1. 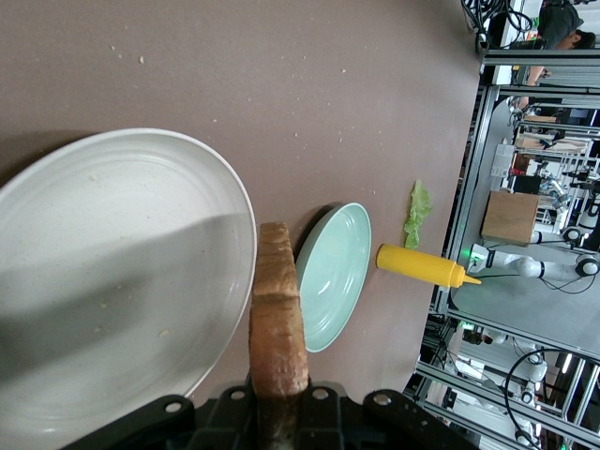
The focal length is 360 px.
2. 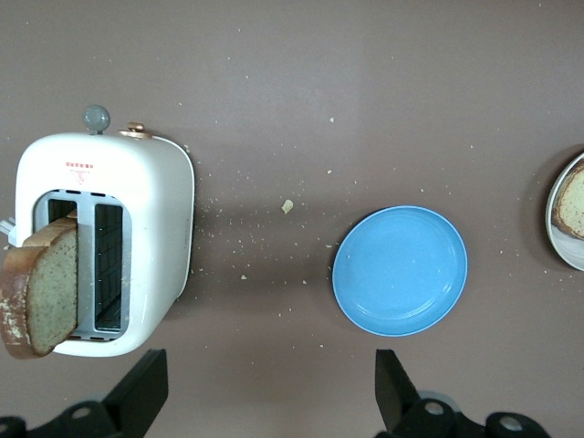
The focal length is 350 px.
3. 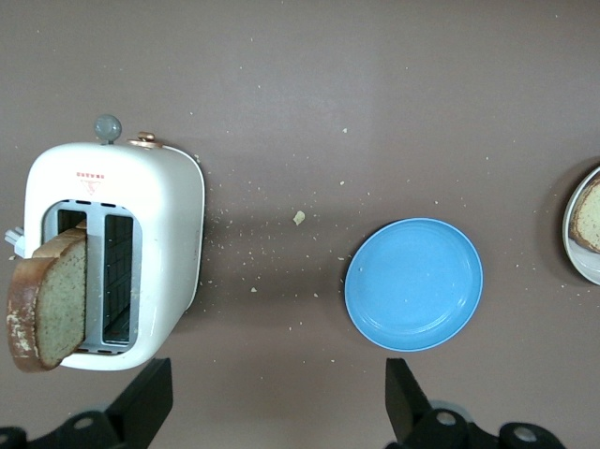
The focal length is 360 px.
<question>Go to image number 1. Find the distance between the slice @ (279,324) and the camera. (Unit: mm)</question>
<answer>Approx. 124 millimetres</answer>
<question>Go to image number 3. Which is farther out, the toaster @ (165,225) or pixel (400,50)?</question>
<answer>Pixel (400,50)</answer>
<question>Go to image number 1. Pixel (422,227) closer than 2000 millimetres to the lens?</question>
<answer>Yes</answer>
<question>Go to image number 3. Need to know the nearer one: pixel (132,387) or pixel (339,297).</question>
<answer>Pixel (132,387)</answer>
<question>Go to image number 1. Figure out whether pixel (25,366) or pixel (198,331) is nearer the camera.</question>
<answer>Pixel (25,366)</answer>
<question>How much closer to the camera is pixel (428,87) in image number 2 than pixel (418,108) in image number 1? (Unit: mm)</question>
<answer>226 millimetres</answer>
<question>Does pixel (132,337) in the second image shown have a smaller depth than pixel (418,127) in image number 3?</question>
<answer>Yes</answer>
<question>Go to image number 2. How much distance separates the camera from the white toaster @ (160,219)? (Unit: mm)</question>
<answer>Approx. 346 millimetres</answer>
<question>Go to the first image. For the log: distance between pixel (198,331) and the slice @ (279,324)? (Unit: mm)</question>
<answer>Approx. 194 millimetres</answer>
